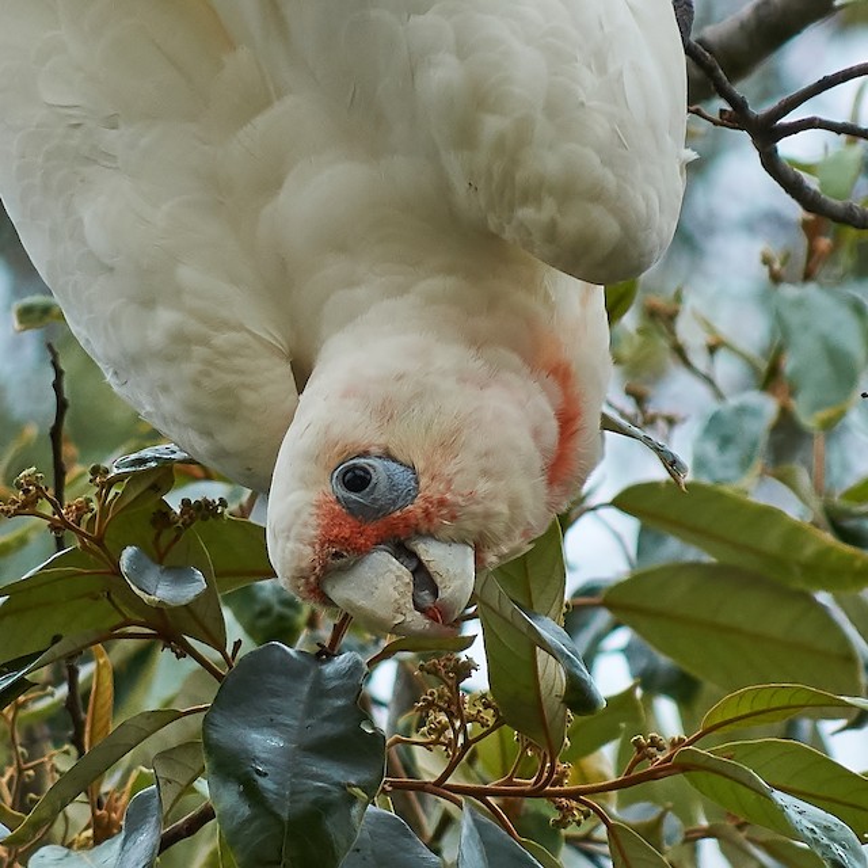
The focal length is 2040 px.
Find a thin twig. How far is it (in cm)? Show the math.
Location: (58, 436)
Endpoints: (50, 343), (61, 549)
Size in pixels = √((61 - 50)² + (549 - 343)²) = 206 px
Real size ≈ 4.8 cm
Depth = focal length × real size / size in pixels = 2040 × 4.8 / 206 = 47.5 cm
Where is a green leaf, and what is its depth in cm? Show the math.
Location: (735, 628)
Endpoints: (608, 590), (860, 663)
Size in pixels = √((860 - 608)² + (663 - 590)²) = 262 px
Real size ≈ 7.0 cm
Depth = focal length × real size / size in pixels = 2040 × 7.0 / 262 = 54.5 cm
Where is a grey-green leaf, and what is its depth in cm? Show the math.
Location: (822, 349)
Endpoints: (817, 286), (827, 427)
Size in pixels = √((827 - 817)² + (427 - 286)²) = 141 px
Real size ≈ 4.1 cm
Depth = focal length × real size / size in pixels = 2040 × 4.1 / 141 = 59.3 cm
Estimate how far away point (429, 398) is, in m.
0.449
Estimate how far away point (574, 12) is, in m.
0.433
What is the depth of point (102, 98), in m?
0.457
